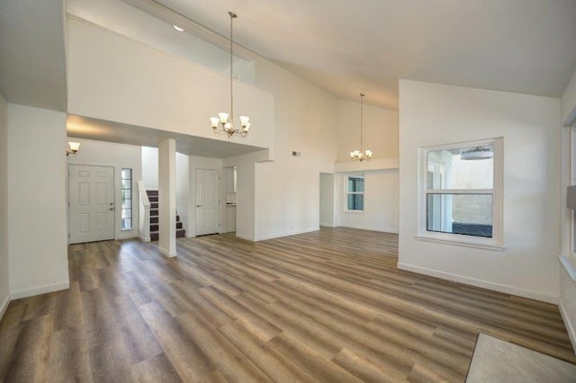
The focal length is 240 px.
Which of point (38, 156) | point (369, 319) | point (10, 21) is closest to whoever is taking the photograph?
point (10, 21)

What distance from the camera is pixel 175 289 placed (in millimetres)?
3398

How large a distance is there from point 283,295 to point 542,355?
2.50 m

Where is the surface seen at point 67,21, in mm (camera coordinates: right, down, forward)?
(-3056, -2368, 3396)

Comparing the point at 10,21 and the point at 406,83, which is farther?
the point at 406,83

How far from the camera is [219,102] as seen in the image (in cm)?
518

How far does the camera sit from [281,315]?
272cm

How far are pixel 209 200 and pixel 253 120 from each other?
125 inches

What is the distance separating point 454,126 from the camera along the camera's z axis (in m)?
3.70

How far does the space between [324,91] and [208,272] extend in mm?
7192

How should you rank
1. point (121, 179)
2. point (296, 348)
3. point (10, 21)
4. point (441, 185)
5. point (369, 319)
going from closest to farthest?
point (10, 21), point (296, 348), point (369, 319), point (441, 185), point (121, 179)

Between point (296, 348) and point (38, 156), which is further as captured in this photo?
point (38, 156)

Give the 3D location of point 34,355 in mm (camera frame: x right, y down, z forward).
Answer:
(-2130, 1381, 2057)

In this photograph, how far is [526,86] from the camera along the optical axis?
9.37 feet

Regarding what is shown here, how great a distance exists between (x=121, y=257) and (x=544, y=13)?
6784 millimetres

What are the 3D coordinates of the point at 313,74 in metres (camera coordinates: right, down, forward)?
(0.70, -3.21, 6.68)

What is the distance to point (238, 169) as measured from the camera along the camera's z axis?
7355 mm

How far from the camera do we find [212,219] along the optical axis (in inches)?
309

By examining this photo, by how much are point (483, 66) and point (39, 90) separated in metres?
4.92

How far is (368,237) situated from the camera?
718 centimetres

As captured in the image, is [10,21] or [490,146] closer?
[10,21]

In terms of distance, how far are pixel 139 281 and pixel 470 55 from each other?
17.2ft

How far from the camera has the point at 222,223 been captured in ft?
26.5
